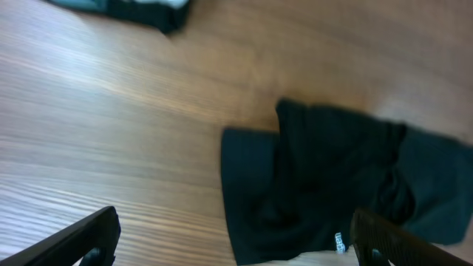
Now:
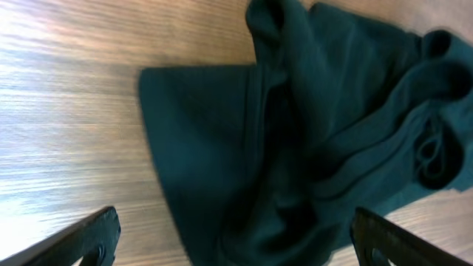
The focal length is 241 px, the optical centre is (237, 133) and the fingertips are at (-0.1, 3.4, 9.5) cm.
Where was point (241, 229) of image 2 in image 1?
[254, 210]
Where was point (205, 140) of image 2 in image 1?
[247, 165]
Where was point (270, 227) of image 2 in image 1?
[268, 213]
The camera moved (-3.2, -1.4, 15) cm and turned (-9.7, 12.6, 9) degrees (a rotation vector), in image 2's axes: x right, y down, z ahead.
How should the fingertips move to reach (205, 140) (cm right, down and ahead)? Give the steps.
Same point in image 1: (247, 165)
Lens distortion: small
With the camera's turn undone = (247, 165) rotated by (9.7, -12.6, -9) degrees = (195, 126)
Shift in y = 126 - 140 = -14 px
Pixels from centre = 126 - 133 = -7 px
Depth = (focal length * move down - pixels from centre * move ahead) / shift = (241 * (-1.4) - (-7) * 15) / (-14) = (-337.4 - (-105)) / (-14) = -232.4 / (-14) = 16.6 cm
Right of the camera = (x - centre x) * depth / focal length = (205 - 237) * 16.6 / 241 = -2.2 cm
Down from the camera = (y - centre y) * depth / focal length = (140 - 133) * 16.6 / 241 = 0.5 cm
Offset = (right, down, depth) - fingertips = (-2.2, 0.5, 16.6) - (-0.1, 3.4, 9.5) = (-2.1, -2.9, 7.1) cm
Between the fingers? no
